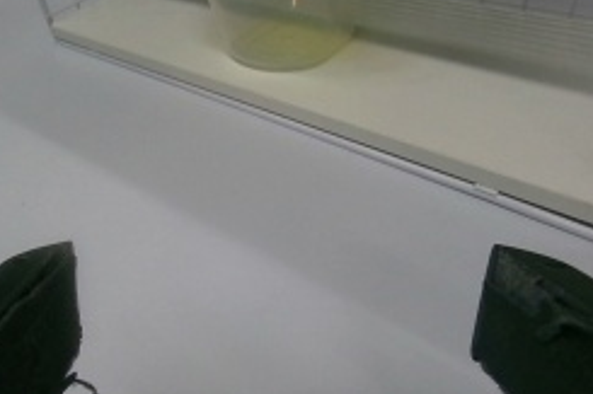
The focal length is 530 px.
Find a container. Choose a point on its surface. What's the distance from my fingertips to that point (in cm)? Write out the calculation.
Where the fingertips would meet: at (265, 281), depth: about 11.2 cm
Container: at (284, 3), depth: about 26.8 cm
Forward = object depth - fingertip depth = 26.8 - 11.2 = 15.6 cm
Right of the fingertips: about 2.2 cm
Down from the fingertips: about -13.3 cm
Straight-line distance = sqrt(forward^2 + right^2 + down^2) = sqrt(15.6^2 + 2.2^2 + (-13.3)^2) = 20.6 cm
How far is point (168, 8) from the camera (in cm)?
39.1
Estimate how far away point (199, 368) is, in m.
0.19
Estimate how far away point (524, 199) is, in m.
0.22
